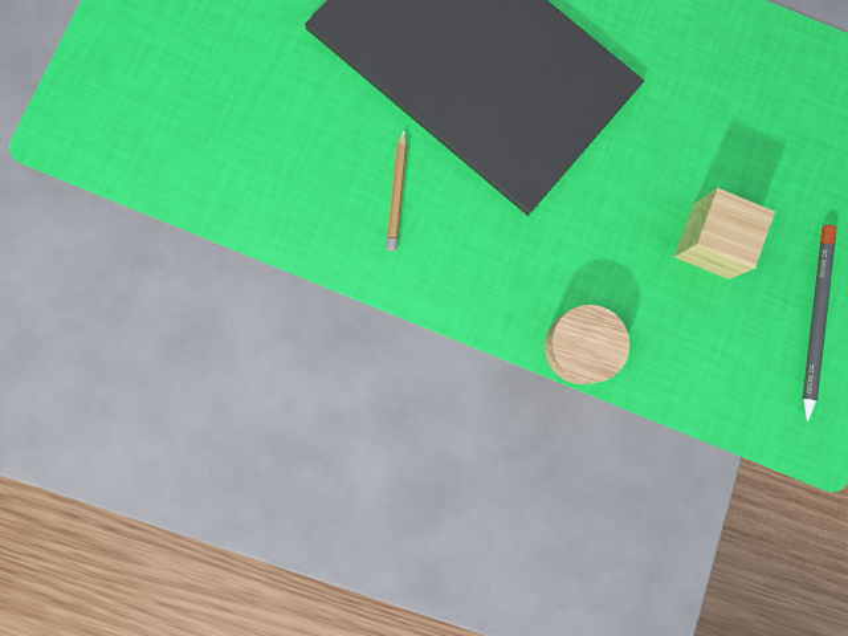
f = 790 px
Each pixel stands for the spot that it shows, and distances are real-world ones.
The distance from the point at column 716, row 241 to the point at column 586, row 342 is 11.2 cm.
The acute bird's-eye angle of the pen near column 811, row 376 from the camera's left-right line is 80 degrees.
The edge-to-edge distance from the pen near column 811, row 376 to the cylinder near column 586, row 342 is 13.7 cm.
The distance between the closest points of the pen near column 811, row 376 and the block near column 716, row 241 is 5.5 cm.
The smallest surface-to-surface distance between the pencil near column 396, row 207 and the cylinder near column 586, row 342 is 12.4 cm.
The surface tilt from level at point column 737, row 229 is 0 degrees.
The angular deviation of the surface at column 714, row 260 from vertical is 0 degrees.
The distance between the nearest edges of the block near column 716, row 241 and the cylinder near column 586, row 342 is 7.1 cm.
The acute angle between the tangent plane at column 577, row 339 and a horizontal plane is 0 degrees.
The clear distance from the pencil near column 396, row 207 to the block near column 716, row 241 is 20.4 cm.
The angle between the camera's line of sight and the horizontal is 82 degrees.
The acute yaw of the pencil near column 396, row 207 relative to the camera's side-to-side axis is 85 degrees.
